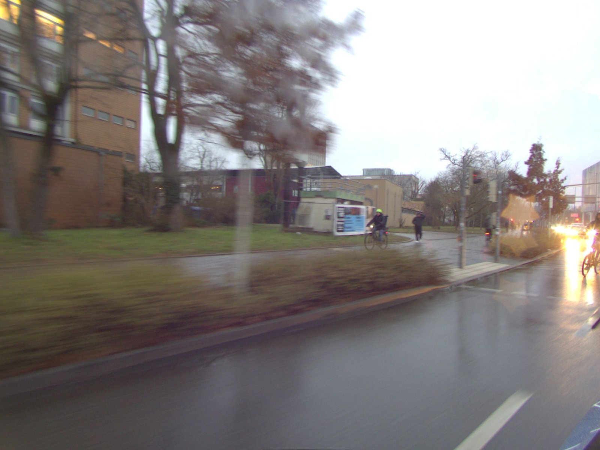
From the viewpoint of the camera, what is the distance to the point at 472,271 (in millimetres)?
11053

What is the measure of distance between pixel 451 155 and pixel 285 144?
185 ft

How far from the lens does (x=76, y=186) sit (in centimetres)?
2252

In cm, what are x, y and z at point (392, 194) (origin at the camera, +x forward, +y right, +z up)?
(4727, 1185, 377)

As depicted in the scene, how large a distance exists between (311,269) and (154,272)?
3037 mm

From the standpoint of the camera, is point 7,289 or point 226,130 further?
point 226,130

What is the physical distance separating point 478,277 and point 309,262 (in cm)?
579

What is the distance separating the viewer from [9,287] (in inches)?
159

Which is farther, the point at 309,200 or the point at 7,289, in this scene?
the point at 309,200

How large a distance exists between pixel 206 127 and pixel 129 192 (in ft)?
66.0

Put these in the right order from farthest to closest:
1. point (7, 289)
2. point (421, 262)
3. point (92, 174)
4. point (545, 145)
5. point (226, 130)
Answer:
point (92, 174)
point (545, 145)
point (421, 262)
point (226, 130)
point (7, 289)

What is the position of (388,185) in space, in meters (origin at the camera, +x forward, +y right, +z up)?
(44.84, 10.73, 4.55)

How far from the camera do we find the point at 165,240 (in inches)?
554

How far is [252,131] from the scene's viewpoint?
605 cm

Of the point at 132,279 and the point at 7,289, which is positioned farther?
the point at 132,279

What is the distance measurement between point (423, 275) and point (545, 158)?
49.5ft

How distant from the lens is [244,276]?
602cm

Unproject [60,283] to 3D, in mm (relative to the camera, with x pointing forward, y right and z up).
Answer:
(4192, -2659, -622)

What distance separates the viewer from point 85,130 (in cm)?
3647

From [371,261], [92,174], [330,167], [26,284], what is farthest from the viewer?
[330,167]

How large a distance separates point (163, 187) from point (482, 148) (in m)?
47.0

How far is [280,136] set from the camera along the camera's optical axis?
6366 millimetres

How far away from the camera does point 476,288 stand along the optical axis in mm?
8500
